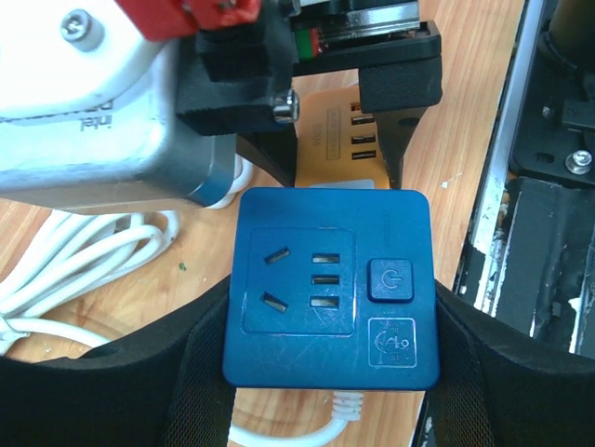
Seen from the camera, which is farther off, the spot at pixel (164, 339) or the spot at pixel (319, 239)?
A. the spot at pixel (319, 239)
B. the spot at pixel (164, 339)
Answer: A.
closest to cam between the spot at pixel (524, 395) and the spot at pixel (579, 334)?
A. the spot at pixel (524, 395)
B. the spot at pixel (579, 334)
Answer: A.
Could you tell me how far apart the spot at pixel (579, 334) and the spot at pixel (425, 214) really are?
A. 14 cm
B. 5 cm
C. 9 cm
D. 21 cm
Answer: A.
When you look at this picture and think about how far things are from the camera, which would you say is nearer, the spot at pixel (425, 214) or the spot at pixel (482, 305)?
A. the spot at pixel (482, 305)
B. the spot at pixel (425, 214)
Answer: B.
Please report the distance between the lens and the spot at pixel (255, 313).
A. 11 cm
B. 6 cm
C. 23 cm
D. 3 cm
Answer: A.
